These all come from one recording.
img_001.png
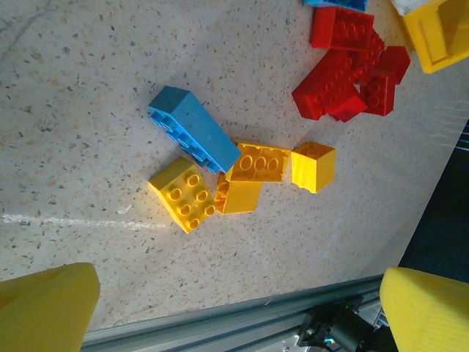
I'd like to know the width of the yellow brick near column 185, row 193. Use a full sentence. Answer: A gripper closing on the yellow brick near column 185, row 193 needs an opening of about 1.3 in.
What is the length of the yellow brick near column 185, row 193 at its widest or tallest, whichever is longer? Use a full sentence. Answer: End to end, the yellow brick near column 185, row 193 spans about 2.0 in.
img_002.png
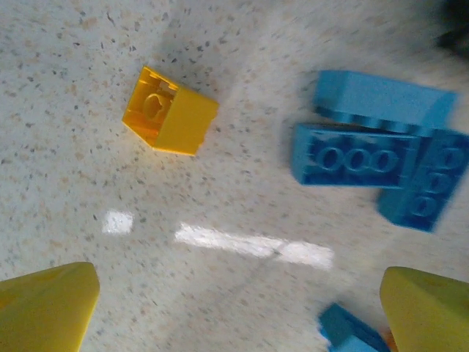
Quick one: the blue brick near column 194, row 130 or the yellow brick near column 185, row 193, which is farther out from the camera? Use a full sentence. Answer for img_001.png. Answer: Checking the yellow brick near column 185, row 193 against the blue brick near column 194, row 130, the farther from the camera turns out to be the yellow brick.
